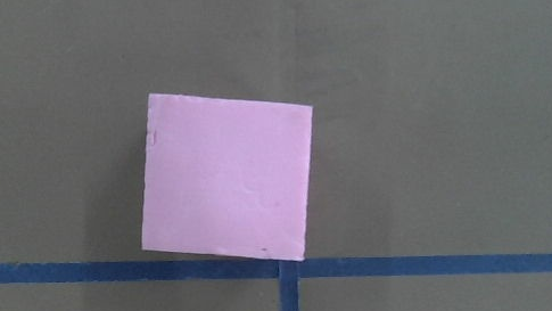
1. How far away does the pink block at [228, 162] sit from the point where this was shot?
19.0 cm
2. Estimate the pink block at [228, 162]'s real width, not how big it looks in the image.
5.9 cm
